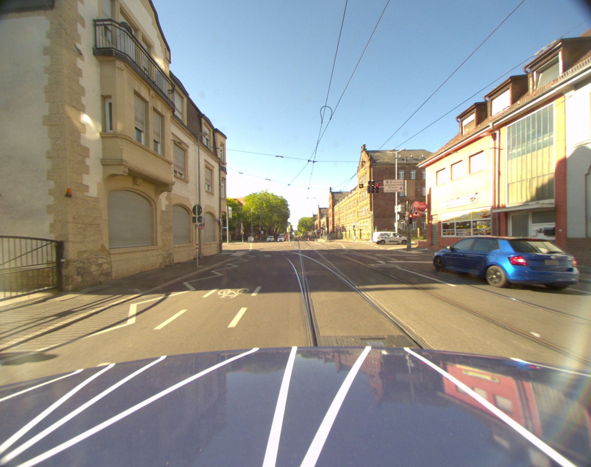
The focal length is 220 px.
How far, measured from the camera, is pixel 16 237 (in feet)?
20.7

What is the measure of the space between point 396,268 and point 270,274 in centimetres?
549

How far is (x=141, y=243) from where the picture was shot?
962 centimetres

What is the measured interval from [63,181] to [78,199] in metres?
0.62

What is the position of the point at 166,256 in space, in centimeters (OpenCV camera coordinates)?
(-659, 118, 1112)

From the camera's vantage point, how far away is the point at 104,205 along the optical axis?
301 inches

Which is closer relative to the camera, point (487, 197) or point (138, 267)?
point (138, 267)

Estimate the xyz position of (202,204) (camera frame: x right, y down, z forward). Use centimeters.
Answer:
(-688, -215, 1619)

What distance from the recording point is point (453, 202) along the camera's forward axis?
1594 cm

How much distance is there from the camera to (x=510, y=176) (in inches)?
464

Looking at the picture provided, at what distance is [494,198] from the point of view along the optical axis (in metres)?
12.6

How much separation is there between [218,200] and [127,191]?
10.6 m

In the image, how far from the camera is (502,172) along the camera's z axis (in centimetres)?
1216

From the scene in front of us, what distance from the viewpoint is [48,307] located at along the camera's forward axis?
5411 mm

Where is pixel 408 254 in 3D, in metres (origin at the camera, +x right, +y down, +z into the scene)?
(8.56, 1.61, 16.52)

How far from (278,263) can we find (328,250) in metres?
9.39

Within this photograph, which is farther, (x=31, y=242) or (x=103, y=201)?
(x=103, y=201)

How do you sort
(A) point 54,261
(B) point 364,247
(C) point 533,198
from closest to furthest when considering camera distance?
(A) point 54,261, (C) point 533,198, (B) point 364,247

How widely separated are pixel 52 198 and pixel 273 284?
6937mm

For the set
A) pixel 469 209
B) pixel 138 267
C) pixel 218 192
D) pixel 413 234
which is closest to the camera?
pixel 138 267

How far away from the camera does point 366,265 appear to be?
34.5 ft

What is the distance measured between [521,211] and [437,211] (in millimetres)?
6989

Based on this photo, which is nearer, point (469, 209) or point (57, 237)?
point (57, 237)
